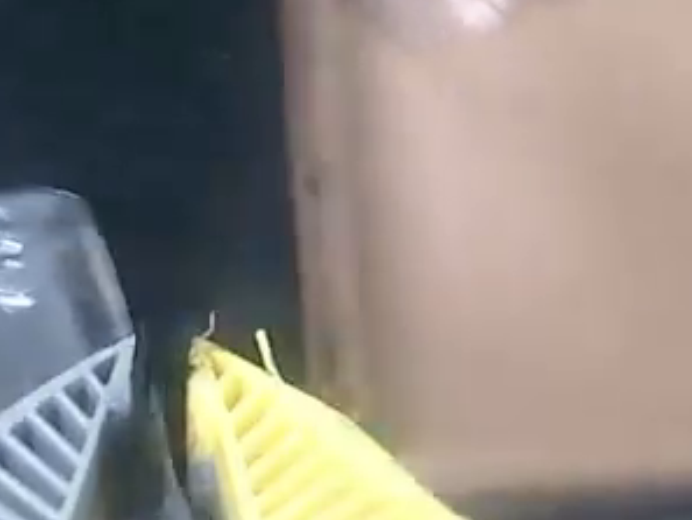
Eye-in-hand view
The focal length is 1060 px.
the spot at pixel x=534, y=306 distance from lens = 24.4 centimetres
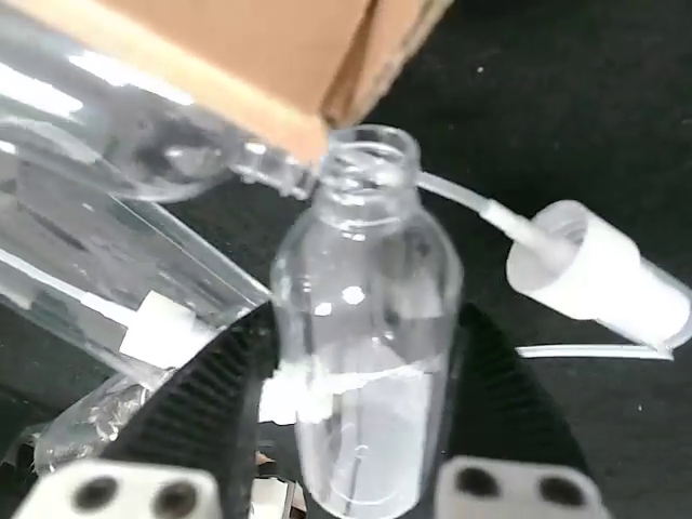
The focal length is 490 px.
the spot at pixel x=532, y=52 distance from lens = 9.5 centimetres
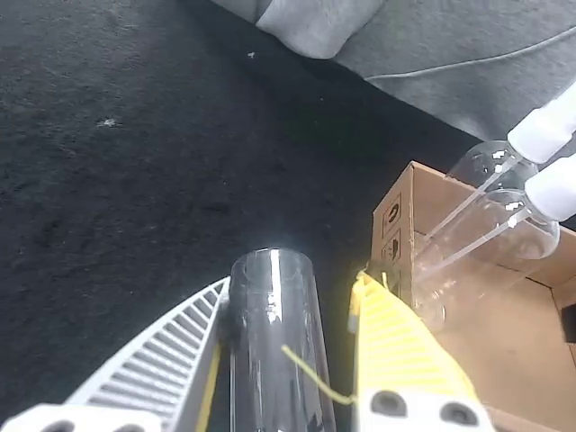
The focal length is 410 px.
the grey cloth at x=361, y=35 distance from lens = 39.3 centimetres
